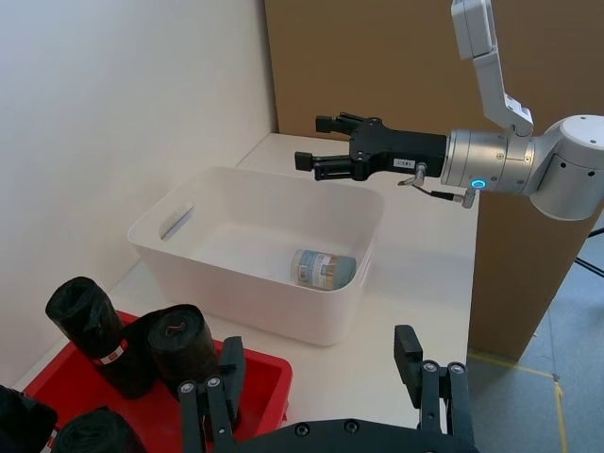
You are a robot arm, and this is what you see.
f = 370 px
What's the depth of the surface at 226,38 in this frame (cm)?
Roughly 71.1 cm.
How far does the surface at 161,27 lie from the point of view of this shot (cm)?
The depth is 55.7 cm.
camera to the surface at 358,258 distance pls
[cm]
I'd say 54.9 cm.
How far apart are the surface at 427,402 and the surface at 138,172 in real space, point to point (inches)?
About 21.0 in, straight-line.
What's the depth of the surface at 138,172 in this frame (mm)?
Roughly 561 mm.
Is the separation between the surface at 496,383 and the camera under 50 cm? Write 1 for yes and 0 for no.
0
